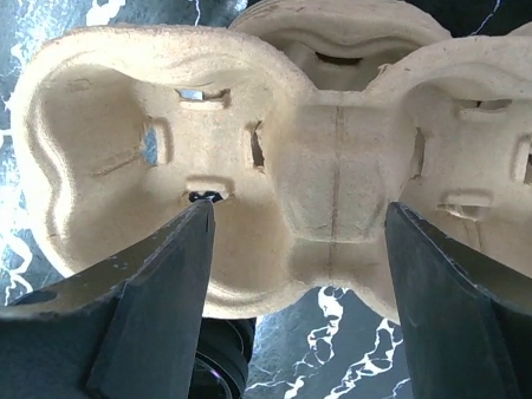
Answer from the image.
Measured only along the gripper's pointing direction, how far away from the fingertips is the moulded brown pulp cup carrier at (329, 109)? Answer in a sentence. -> It's 1.3 centimeters.
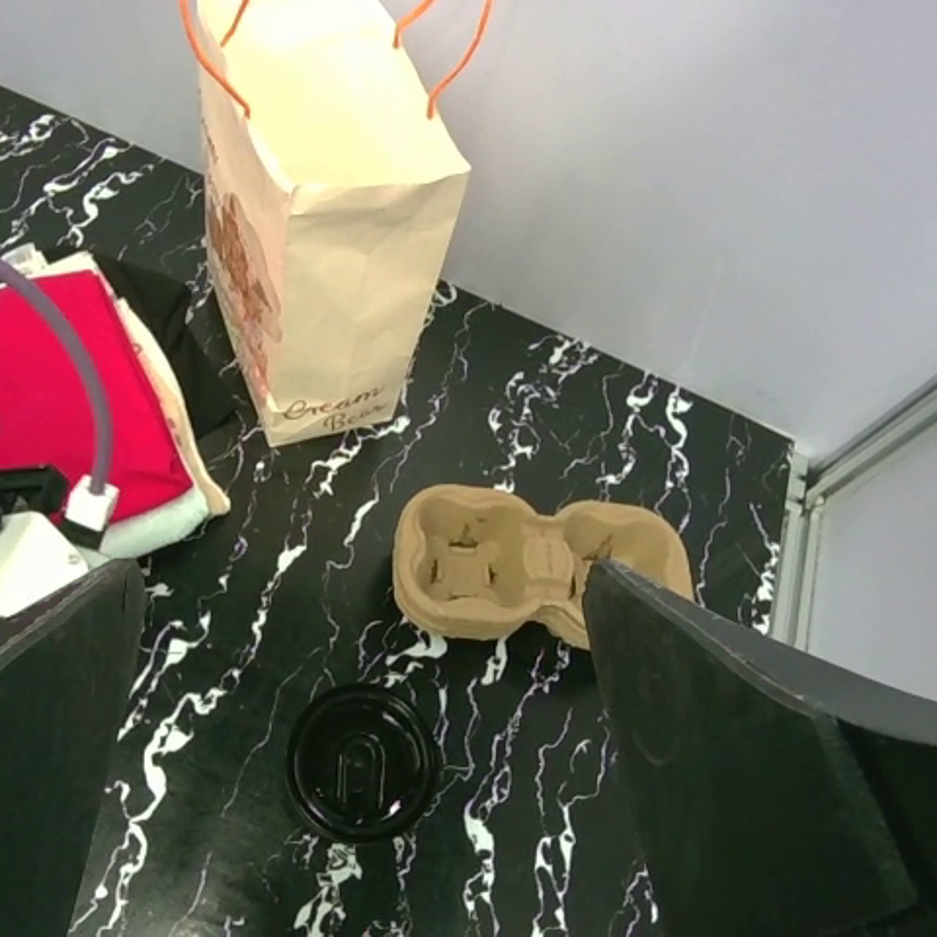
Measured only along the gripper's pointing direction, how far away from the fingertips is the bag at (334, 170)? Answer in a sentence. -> It's 32.7 centimeters.
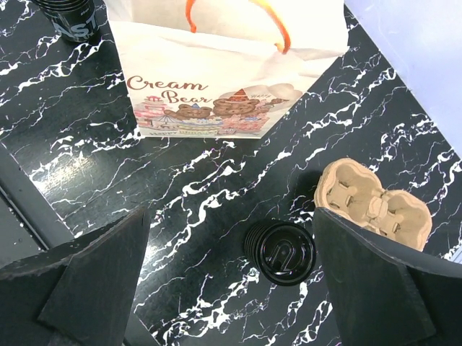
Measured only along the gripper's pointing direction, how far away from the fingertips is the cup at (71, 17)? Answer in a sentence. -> It's 35.1 centimeters.
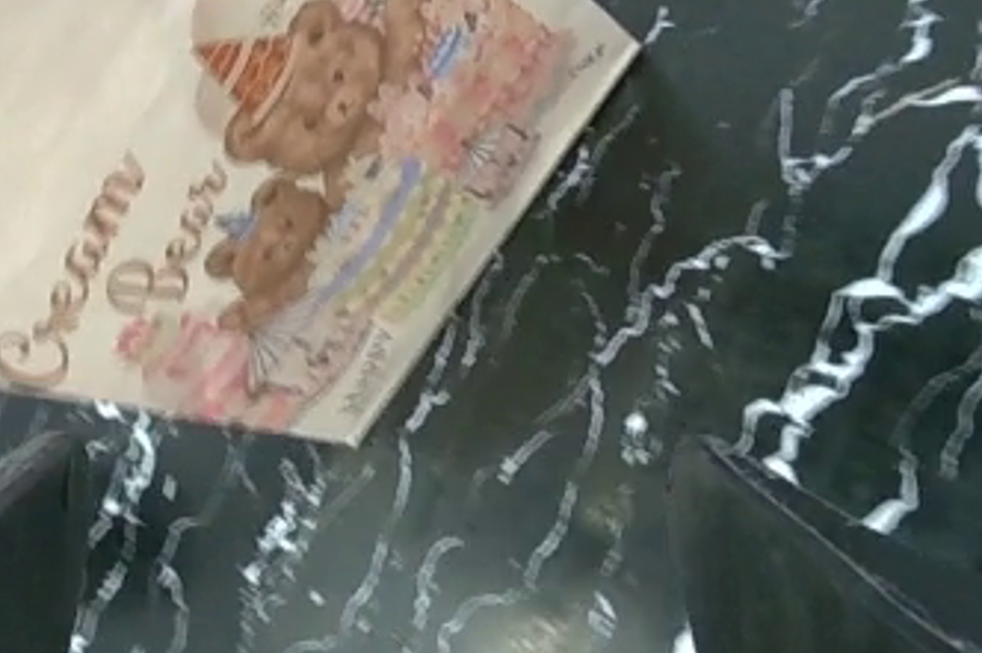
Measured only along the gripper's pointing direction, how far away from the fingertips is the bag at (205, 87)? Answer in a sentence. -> It's 17.8 centimeters.
